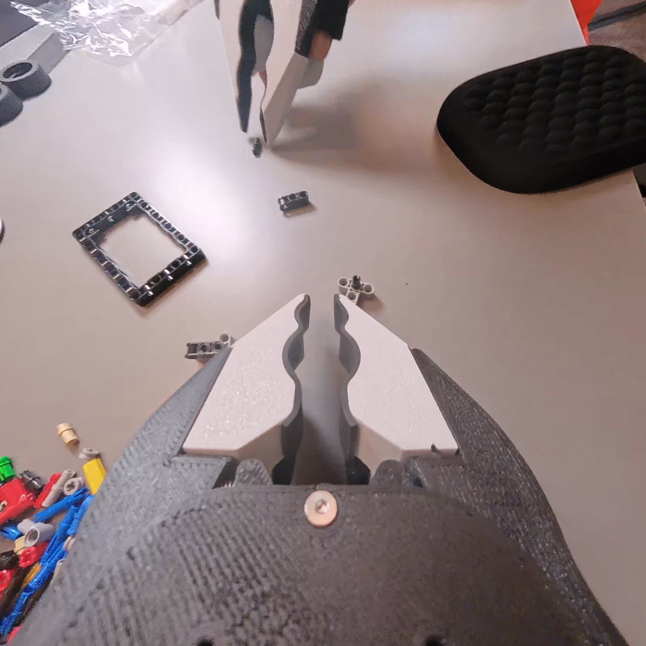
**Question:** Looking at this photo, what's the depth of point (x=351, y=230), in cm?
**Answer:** 19.8

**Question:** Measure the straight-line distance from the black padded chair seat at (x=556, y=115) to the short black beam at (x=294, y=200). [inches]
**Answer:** 8.2

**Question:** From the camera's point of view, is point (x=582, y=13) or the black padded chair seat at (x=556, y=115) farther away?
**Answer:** point (x=582, y=13)

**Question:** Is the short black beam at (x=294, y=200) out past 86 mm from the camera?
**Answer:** yes

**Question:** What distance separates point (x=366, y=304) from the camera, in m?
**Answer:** 0.175

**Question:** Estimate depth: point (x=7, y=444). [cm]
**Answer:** 15.1

